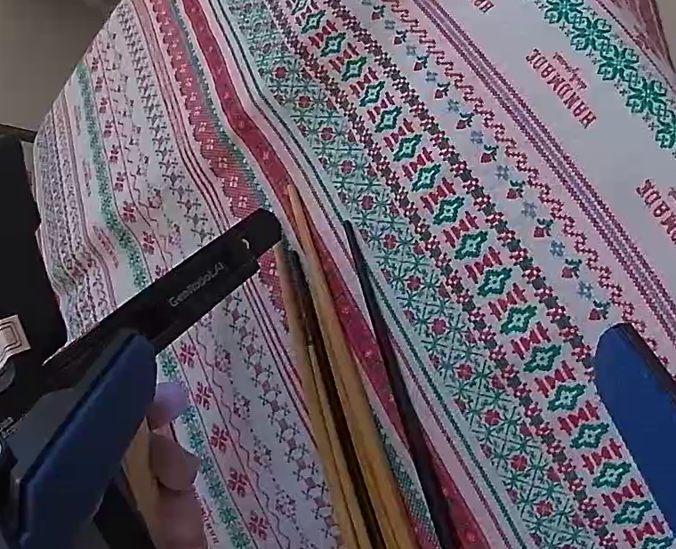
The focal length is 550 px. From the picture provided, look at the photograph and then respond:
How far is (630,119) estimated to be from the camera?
0.569 feet

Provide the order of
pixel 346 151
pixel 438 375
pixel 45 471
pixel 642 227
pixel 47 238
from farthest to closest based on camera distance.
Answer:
1. pixel 47 238
2. pixel 346 151
3. pixel 438 375
4. pixel 642 227
5. pixel 45 471

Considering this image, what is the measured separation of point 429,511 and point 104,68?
42.1 cm

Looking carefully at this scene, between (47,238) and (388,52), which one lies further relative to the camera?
(47,238)

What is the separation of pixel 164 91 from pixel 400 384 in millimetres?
256

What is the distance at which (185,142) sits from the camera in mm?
328

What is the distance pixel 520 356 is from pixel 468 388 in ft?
0.088

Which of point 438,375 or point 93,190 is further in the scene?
point 93,190

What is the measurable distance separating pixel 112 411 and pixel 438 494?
165 mm

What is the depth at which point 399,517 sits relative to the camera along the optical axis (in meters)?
0.229

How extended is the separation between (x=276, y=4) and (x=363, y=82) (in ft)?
0.270

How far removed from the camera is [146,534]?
18.1 centimetres

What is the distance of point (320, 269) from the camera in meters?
0.265

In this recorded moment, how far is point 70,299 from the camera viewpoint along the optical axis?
18.12 inches

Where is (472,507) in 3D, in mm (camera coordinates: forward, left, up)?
(213, -54, -100)

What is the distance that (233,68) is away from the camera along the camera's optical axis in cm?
30.1

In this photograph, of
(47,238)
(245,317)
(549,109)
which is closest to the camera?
(549,109)

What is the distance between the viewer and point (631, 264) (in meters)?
0.175

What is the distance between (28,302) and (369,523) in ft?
0.576

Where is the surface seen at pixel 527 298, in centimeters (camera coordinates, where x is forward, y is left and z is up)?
(20.0, -7.2, -1.0)

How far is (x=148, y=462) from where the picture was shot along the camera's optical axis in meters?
0.195

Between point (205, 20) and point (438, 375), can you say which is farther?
point (205, 20)

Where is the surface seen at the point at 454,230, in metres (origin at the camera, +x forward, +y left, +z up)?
(0.221, -0.048, 0.018)
